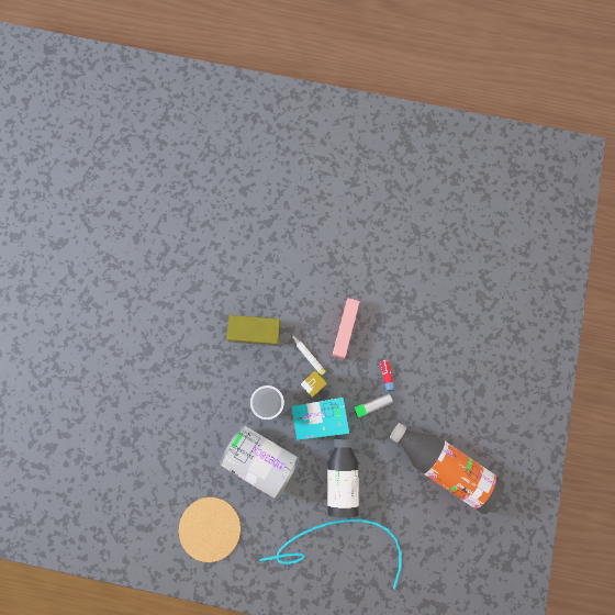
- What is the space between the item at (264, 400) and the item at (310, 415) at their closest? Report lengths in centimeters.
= 1.8
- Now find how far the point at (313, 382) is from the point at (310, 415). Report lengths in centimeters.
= 6.9
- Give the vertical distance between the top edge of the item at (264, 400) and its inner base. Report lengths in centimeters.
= 6.1
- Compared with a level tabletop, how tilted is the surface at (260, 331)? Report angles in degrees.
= 0
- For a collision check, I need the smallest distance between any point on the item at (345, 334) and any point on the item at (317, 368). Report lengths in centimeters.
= 2.6
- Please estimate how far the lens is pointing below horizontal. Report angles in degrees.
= 80
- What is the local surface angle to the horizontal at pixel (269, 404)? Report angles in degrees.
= 1
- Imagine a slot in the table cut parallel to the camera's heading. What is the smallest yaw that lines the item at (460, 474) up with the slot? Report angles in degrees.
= 56
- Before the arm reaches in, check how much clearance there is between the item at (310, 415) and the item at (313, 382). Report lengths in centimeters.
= 0.9
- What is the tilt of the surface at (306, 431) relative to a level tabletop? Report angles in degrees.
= 40
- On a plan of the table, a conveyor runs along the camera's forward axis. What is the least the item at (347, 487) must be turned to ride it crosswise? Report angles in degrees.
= 90
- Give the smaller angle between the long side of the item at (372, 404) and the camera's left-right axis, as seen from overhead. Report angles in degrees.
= 22
